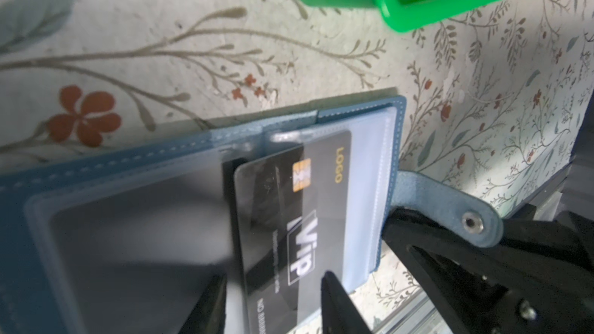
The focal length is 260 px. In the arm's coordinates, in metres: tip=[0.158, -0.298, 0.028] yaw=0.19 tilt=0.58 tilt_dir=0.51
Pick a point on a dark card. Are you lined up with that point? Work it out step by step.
Dark card: pixel (290, 186)
Spot straight below the gripper: (260, 277)
Gap right in the image ≈ 0.013 m
Gap up in the image ≈ 0.033 m
Image right, in the arm's axes = (cos(yaw), sin(yaw)) = (cos(0.19), sin(0.19)) = (0.982, 0.189)
Image up, in the arm's axes = (-sin(yaw), cos(yaw)) = (-0.189, 0.982)
Move = gap right × image right + gap up × image up = 0.013 × (0.982, 0.189) + 0.033 × (-0.189, 0.982) = (0.007, 0.035) m
New position = tip + move = (0.158, -0.298) + (0.007, 0.035) = (0.165, -0.263) m
Length of the move = √(0.007² + 0.035²) = 0.036 m
Lined up (within 0.02 m)? 0.036 ≥ 0.02, so no
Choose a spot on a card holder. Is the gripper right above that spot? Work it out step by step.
Card holder: pixel (33, 226)
Spot straight below the gripper: (260, 277)
Gap right in the image ≈ -0.061 m
Gap up in the image ≈ 0.040 m
Image right, in the arm's axes = (cos(yaw), sin(yaw)) = (cos(0.19), sin(0.19)) = (0.982, 0.189)
Image up, in the arm's axes = (-sin(yaw), cos(yaw)) = (-0.189, 0.982)
Move = gap right × image right + gap up × image up = -0.061 × (0.982, 0.189) + 0.040 × (-0.189, 0.982) = (-0.067, 0.028) m
New position = tip + move = (0.158, -0.298) + (-0.067, 0.028) = (0.091, -0.270) m
Length of the move = √((-0.067)² + 0.028²) = 0.073 m
Lined up (within 0.02 m)? 0.073 ≥ 0.02, so no
